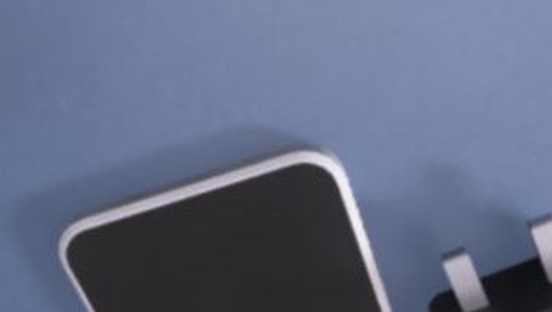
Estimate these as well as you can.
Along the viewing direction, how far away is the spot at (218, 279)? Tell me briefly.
It's roughly 19.8 cm from the lens.
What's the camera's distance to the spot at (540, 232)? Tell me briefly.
Close to 18.5 cm.
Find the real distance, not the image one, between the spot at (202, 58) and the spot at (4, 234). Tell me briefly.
approx 7.1 cm
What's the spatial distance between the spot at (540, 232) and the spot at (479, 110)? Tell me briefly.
Straight line: 3.2 cm.
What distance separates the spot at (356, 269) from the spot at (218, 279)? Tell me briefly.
They're about 3.5 cm apart.
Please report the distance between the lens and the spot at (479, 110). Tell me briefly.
Somewhere near 18.8 cm.
